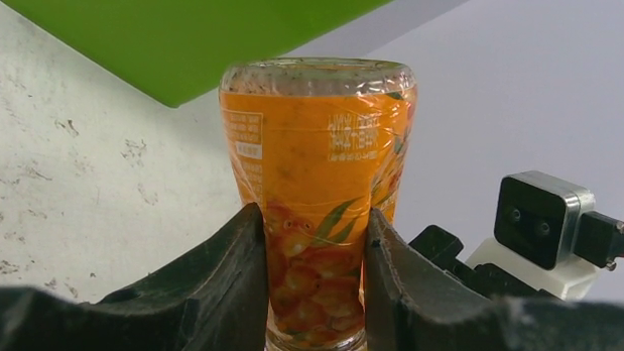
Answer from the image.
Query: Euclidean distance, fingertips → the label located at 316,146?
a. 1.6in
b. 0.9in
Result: a. 1.6in
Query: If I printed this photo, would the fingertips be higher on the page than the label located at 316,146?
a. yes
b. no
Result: b. no
